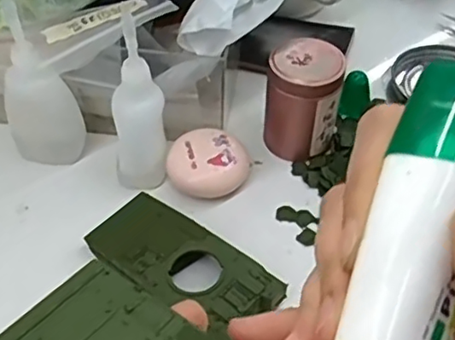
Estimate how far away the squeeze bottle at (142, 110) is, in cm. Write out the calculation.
Opposite edges: (128, 10), (134, 189)
Physical size ≈ 10.1 cm
Size in pixels = √((134 - 128)² + (189 - 10)²) = 179 px
Focal length ≈ 610 px
Distance from the camera = focal length × physical size / size in pixels = 610 × 10.1 / 179 = 34.4 cm
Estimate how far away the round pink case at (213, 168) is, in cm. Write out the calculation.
Opposite edges: (166, 163), (250, 163)
Physical size ≈ 5.1 cm
Size in pixels = 250 - 166 = 84 px
Distance from the camera = focal length × physical size / size in pixels = 610 × 5.1 / 84 = 37.0 cm
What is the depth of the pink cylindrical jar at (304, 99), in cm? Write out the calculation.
Opposite edges: (309, 38), (299, 161)
Physical size ≈ 7.7 cm
Size in pixels = √((309 - 299)² + (161 - 38)²) = 123 px
Distance from the camera = focal length × physical size / size in pixels = 610 × 7.7 / 123 = 38.2 cm
